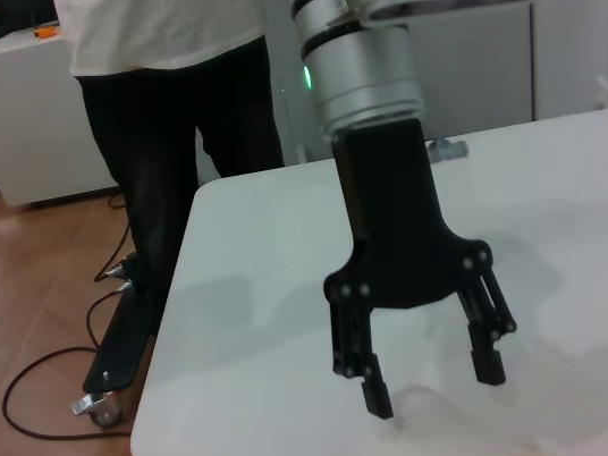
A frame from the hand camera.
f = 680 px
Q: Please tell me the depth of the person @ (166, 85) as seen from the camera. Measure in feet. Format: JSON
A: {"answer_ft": 4.2}
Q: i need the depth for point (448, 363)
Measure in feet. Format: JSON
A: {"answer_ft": 1.6}
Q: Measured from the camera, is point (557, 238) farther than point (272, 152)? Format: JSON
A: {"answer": false}
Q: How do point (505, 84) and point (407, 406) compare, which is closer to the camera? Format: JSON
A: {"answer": "point (407, 406)"}
